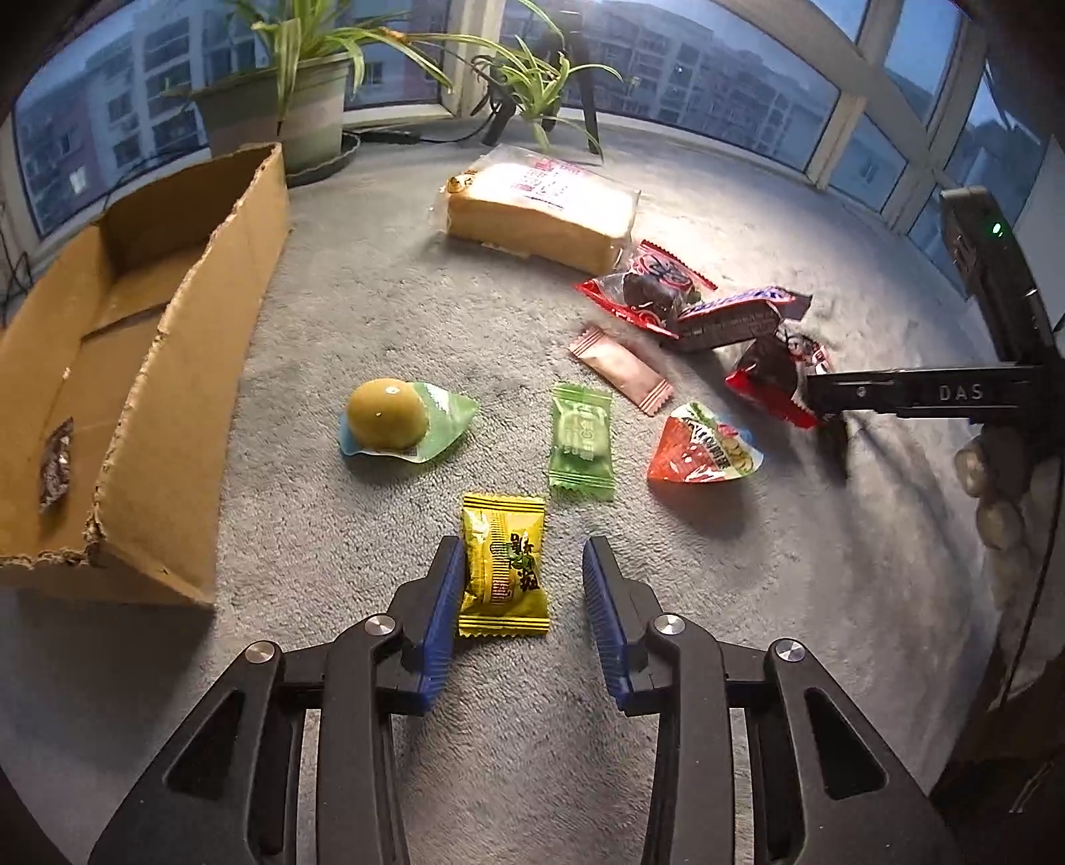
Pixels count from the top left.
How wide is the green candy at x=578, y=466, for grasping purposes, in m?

Measured across, the green candy at x=578, y=466 comes to 0.022 meters.

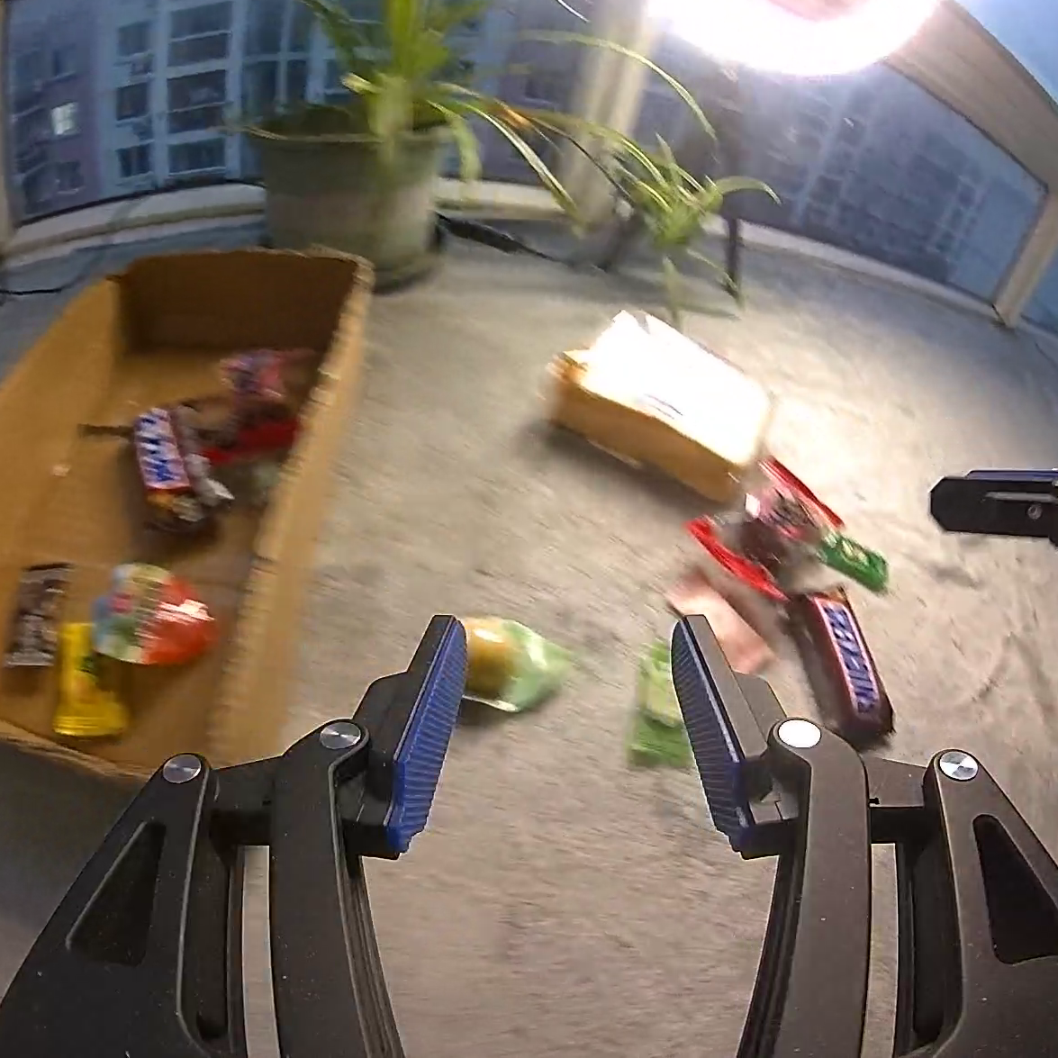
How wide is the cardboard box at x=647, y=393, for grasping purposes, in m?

Measured across, the cardboard box at x=647, y=393 comes to 0.114 meters.

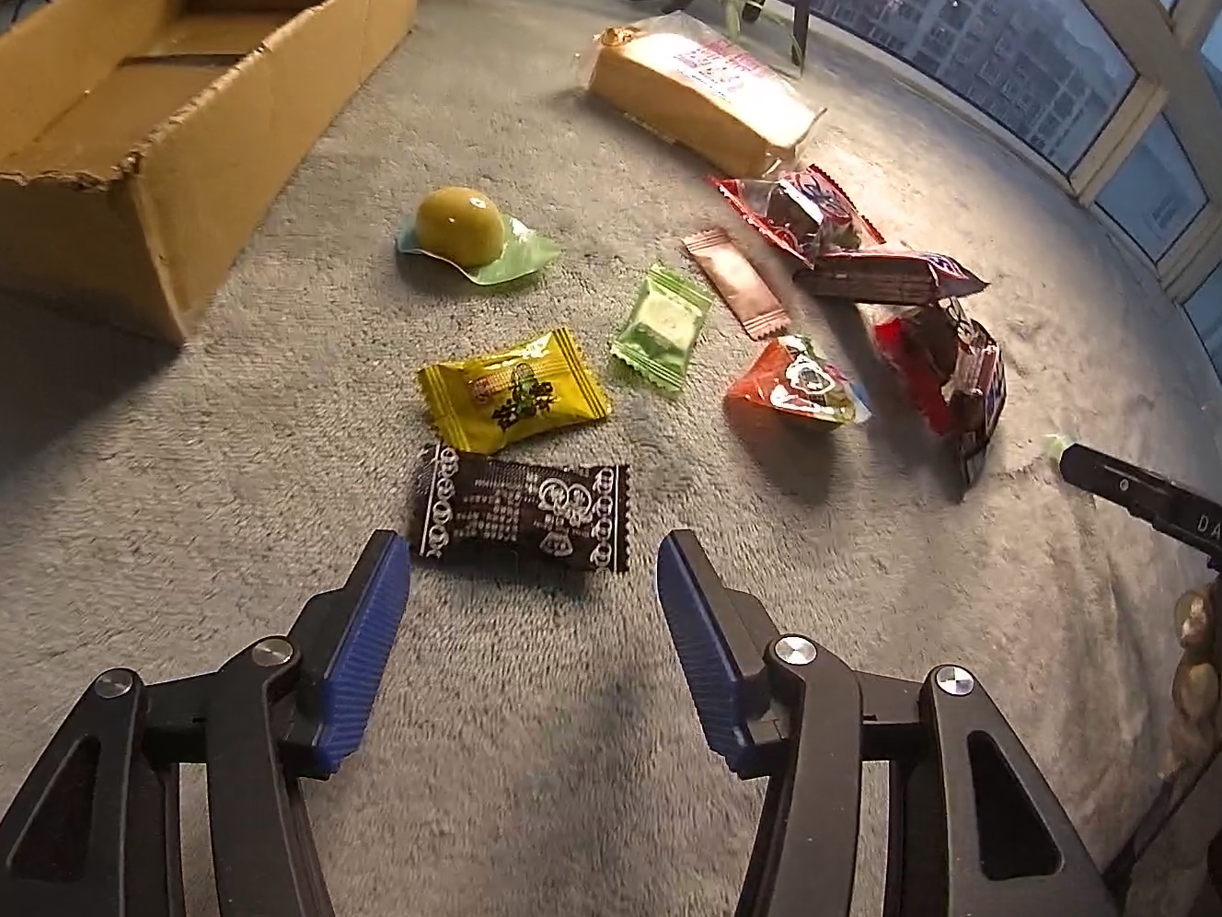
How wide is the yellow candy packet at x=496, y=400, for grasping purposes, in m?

Measured across, the yellow candy packet at x=496, y=400 comes to 0.023 meters.

